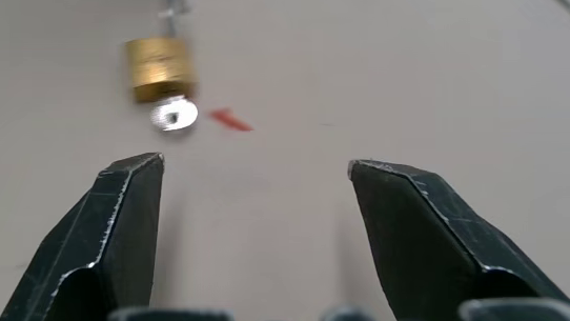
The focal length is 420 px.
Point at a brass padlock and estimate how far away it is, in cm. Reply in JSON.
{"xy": [160, 60], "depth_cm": 15.8}
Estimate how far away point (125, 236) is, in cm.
7.0
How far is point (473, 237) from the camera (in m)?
0.064
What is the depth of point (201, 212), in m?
0.138
